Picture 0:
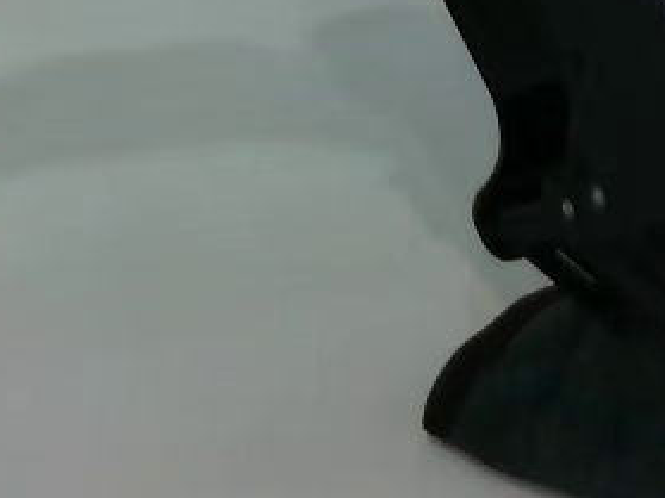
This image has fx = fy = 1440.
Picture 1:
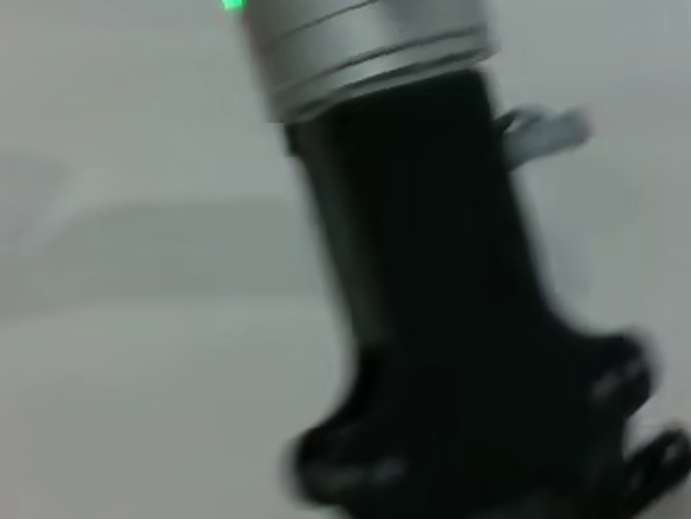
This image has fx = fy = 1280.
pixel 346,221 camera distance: 0.285 metres
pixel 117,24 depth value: 0.628 metres
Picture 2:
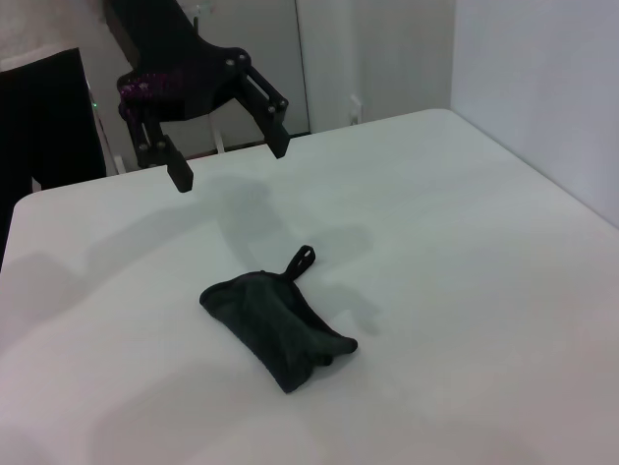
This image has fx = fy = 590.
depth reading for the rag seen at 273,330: 0.461 metres
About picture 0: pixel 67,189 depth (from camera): 0.460 metres
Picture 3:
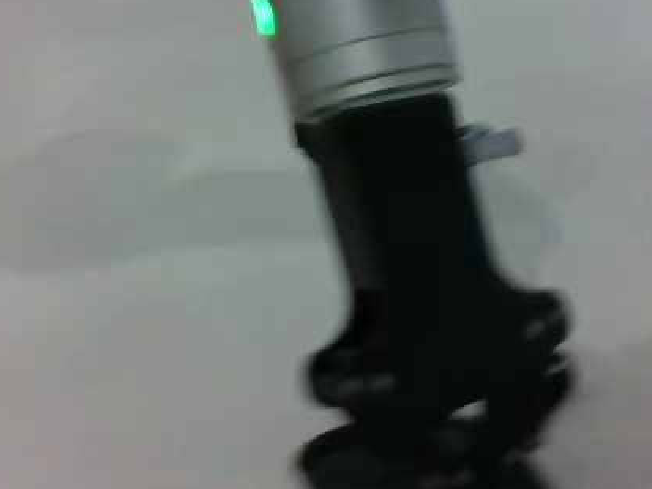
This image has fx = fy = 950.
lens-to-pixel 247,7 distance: 0.660 metres
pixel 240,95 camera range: 0.572 metres
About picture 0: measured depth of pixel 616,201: 0.324 metres
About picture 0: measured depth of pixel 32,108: 0.492 metres
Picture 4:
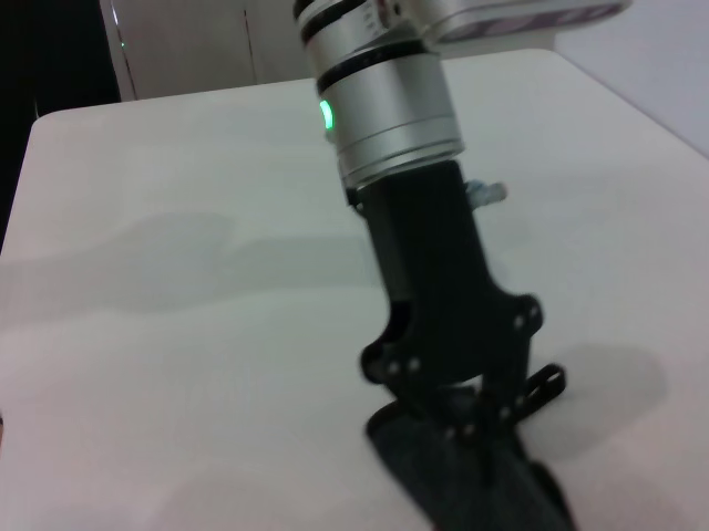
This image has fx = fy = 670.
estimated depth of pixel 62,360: 0.417 metres
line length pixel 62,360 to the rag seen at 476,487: 0.268 metres
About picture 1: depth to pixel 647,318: 0.450 metres
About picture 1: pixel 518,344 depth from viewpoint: 0.286 metres
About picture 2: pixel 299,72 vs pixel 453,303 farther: pixel 299,72
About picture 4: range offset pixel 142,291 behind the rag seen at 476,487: 0.178 metres
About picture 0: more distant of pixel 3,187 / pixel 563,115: pixel 3,187
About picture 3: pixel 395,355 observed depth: 0.276 metres
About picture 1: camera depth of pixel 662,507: 0.384 metres
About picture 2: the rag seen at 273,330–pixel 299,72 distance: 1.537 metres
